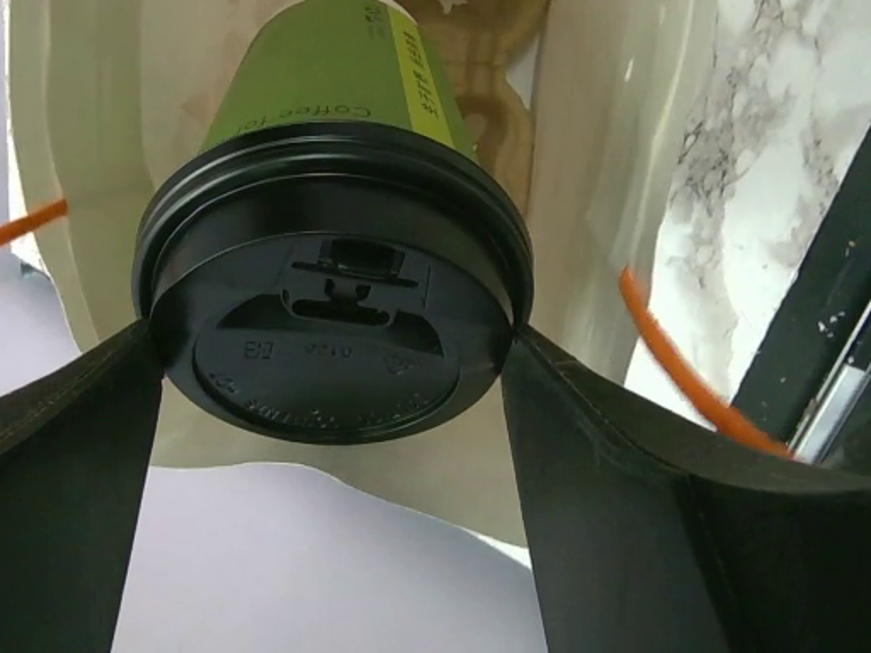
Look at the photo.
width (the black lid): 3 in
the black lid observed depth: 5 in
